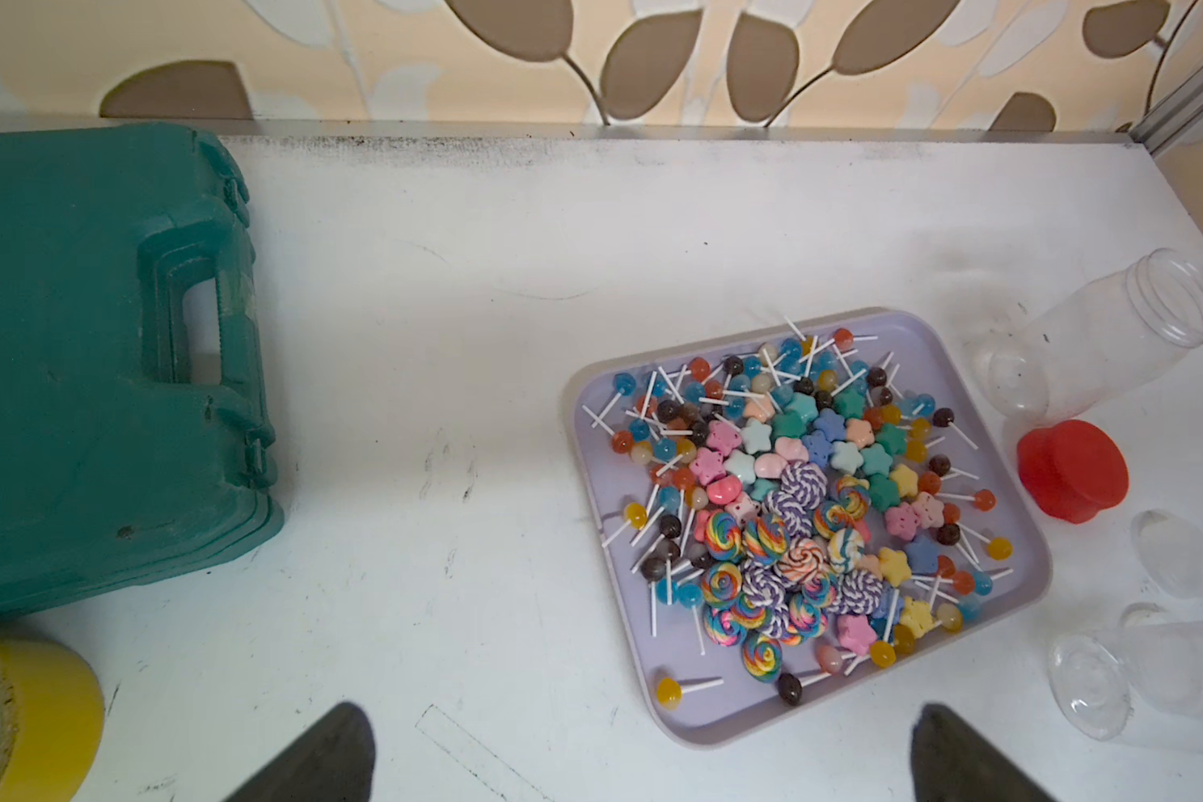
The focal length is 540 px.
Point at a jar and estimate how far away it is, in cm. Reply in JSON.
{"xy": [1150, 312], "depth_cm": 33.7}
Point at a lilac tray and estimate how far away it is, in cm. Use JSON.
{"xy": [723, 713], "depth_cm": 31.4}
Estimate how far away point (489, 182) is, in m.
0.420
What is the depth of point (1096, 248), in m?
0.547
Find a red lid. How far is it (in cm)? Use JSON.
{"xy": [1074, 474], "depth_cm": 39.7}
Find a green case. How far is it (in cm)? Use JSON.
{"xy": [66, 474], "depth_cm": 24.1}
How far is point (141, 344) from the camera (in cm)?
27.2
